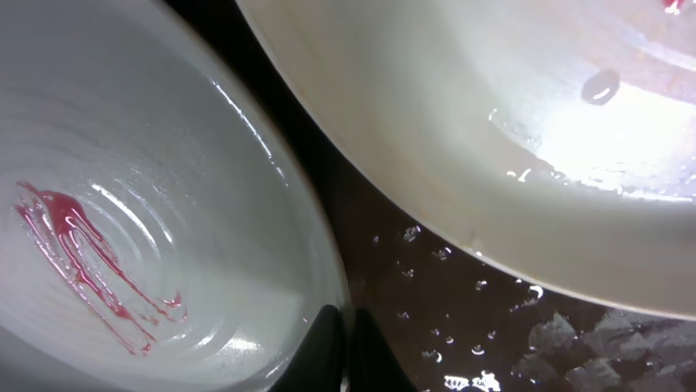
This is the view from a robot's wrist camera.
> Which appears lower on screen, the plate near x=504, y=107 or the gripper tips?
the gripper tips
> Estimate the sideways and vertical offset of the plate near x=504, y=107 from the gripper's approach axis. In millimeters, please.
right by 35 / up by 56
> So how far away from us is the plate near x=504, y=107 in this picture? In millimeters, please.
78
